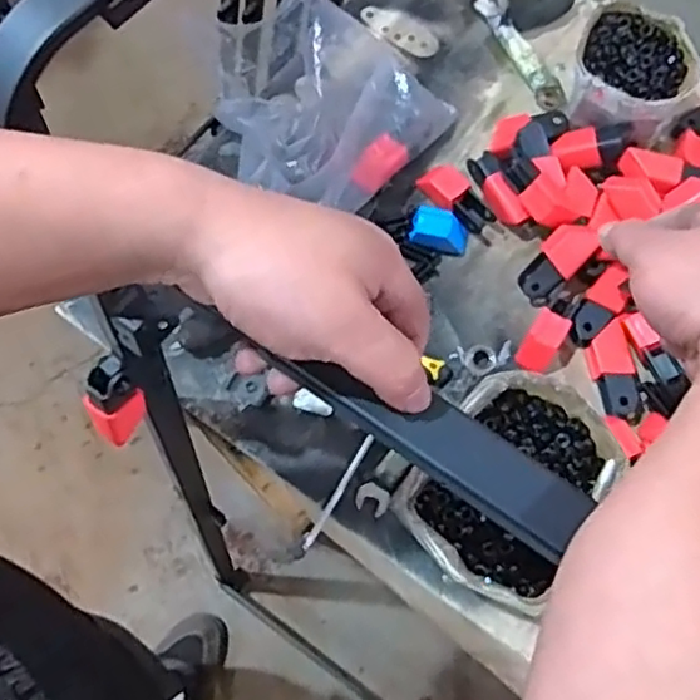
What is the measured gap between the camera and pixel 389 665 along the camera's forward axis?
135.0 cm

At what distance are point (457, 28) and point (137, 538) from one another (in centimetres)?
102.5

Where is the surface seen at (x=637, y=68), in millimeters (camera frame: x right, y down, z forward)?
(288, -282, 730)

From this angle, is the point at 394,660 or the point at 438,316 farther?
the point at 394,660

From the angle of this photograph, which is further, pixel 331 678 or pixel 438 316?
pixel 331 678

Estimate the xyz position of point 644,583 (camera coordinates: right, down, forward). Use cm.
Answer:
(9.8, 7.8, 25.2)

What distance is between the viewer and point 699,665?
0.23 metres

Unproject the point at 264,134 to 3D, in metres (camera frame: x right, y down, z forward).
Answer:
(-0.071, -0.178, 0.621)

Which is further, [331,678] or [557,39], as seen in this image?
[331,678]

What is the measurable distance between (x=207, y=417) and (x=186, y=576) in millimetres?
798

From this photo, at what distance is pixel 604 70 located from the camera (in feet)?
2.40

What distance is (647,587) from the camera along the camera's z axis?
9.85 inches

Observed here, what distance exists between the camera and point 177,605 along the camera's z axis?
1361 millimetres

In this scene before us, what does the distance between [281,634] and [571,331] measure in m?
0.90

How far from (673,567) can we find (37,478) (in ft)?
4.54

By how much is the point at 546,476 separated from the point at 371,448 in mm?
325

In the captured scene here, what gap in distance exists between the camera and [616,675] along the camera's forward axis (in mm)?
237

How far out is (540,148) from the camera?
2.311 ft

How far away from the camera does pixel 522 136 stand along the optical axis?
71.4 cm

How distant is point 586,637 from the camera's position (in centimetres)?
25.2

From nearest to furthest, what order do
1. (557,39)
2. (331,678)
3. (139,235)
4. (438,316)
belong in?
(139,235), (438,316), (557,39), (331,678)

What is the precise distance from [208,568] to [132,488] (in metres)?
0.20

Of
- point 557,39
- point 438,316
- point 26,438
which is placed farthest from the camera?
point 26,438
